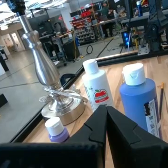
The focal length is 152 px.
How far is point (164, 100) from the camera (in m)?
0.378
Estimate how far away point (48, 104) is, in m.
0.437
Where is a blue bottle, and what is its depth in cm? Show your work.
Position in the image: (140, 105)
Edge pixels: (122, 103), (156, 99)
Apparent span = √((156 - 122)² + (103 - 99)²) = 34 px
True span ≈ 4.8 cm
Depth = focal length · true span / apparent span = 152 · 4.8 / 34 = 21.5 cm
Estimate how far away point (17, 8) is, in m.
0.333
